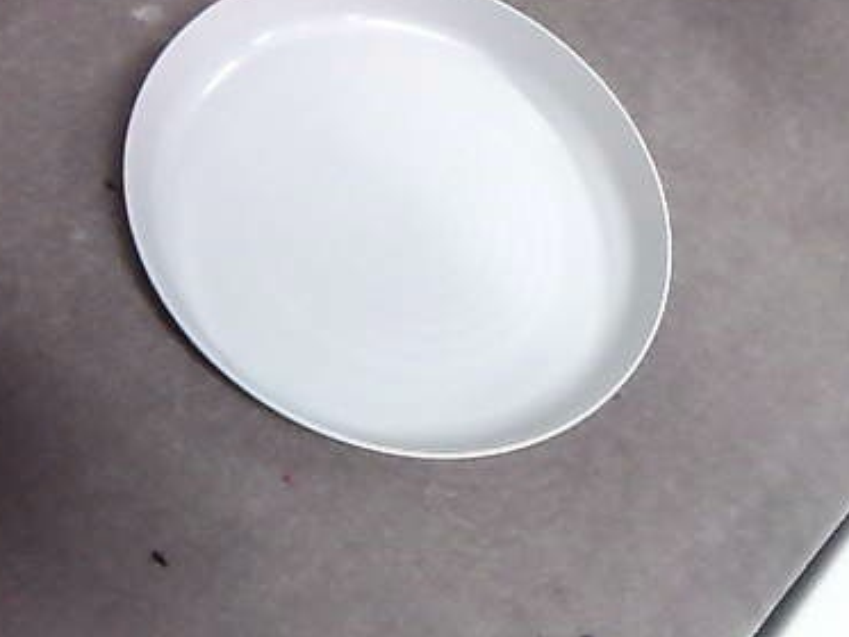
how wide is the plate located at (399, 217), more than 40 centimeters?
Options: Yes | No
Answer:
No
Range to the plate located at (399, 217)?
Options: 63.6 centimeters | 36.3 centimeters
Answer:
36.3 centimeters
